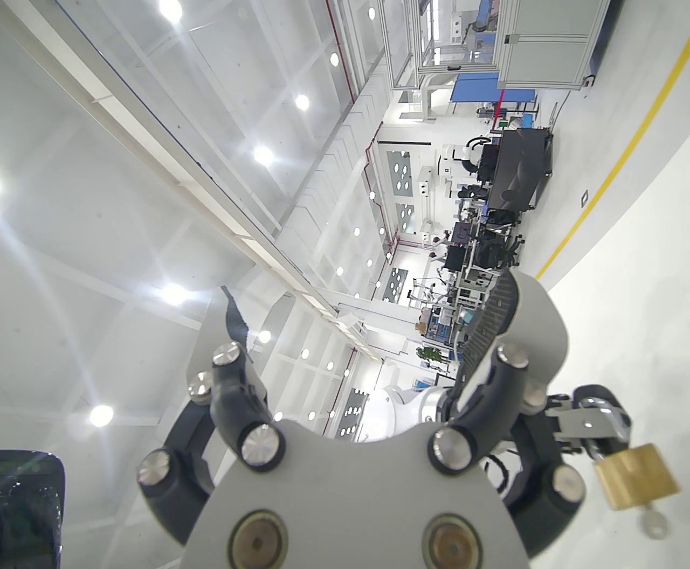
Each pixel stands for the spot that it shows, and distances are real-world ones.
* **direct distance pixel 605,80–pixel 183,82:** 4.07 m
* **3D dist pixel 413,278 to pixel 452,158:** 3.34 m
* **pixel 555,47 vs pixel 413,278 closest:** pixel 555,47
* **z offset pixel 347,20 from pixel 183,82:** 1.56 m
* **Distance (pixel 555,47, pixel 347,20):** 3.78 m
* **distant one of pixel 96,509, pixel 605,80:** pixel 96,509
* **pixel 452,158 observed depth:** 3.76 m
